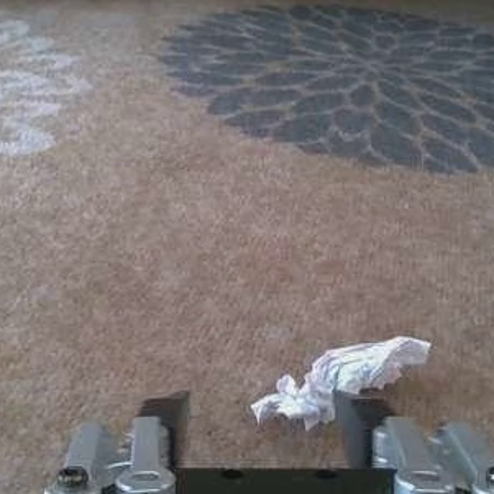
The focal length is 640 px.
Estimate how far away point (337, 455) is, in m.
0.238
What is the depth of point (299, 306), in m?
0.304
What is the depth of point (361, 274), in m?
0.327
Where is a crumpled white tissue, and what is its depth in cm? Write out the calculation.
Location: (342, 375)
Endpoints: (274, 418), (412, 338)
Size in the image = sqrt((412 - 274)^2 + (418 - 338)^2) = 160 px
Real size: about 6.4 cm
Distance = focal length * real size / size in the image = 640 * 6.4 / 160 = 25.6 cm
